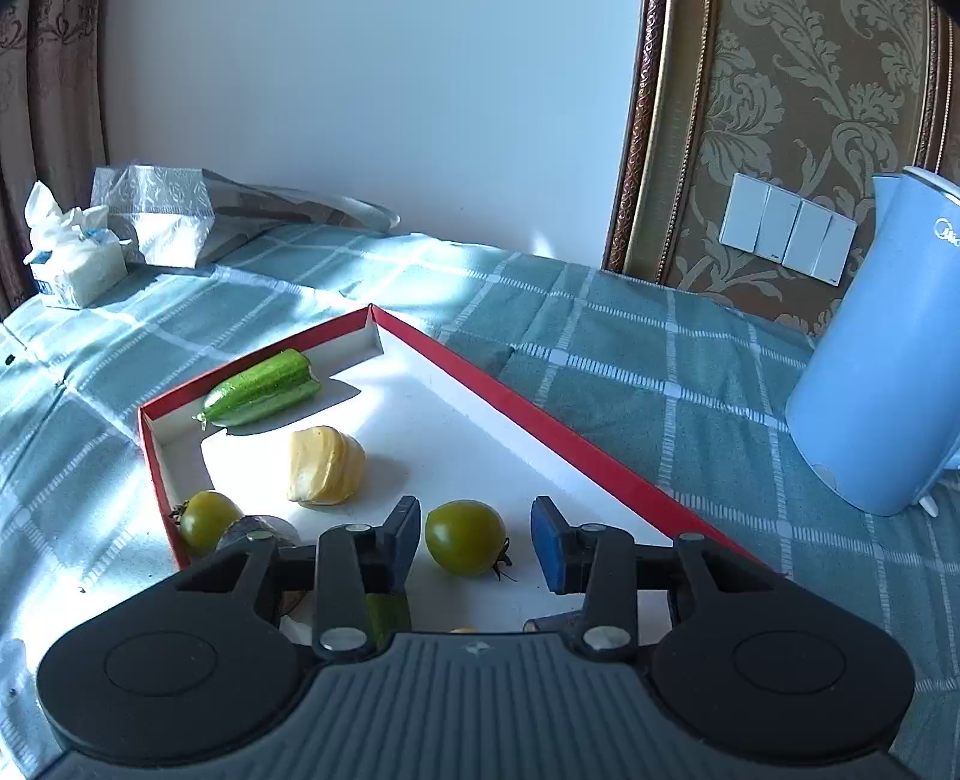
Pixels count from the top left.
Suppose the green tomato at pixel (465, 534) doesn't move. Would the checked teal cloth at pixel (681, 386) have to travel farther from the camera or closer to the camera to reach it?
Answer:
Closer
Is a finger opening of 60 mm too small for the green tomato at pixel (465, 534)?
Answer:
No
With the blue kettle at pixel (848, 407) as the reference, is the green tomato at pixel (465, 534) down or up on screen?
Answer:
Down
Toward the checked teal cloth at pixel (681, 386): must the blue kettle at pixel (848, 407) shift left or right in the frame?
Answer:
Left
